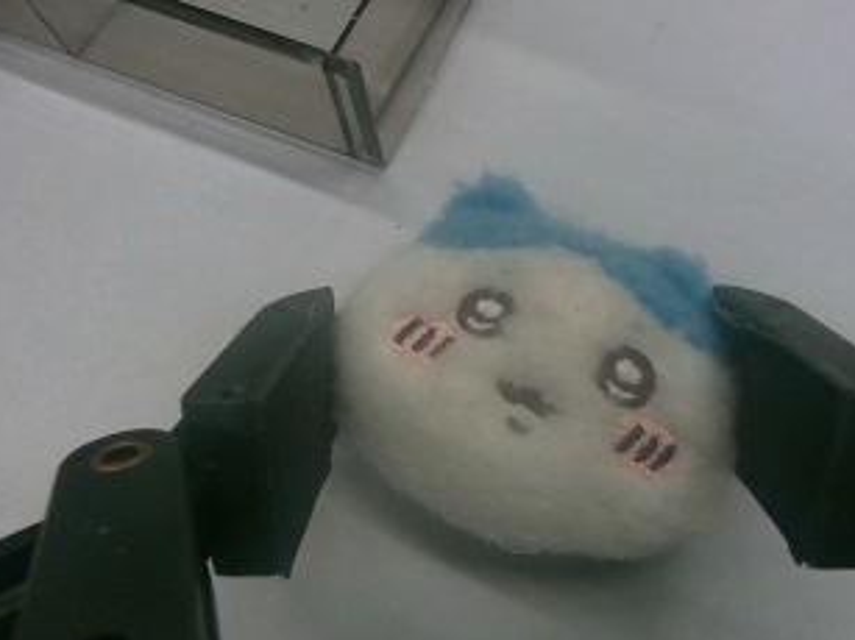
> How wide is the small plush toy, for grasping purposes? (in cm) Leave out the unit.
5.6
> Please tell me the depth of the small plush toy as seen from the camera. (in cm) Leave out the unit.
7.2
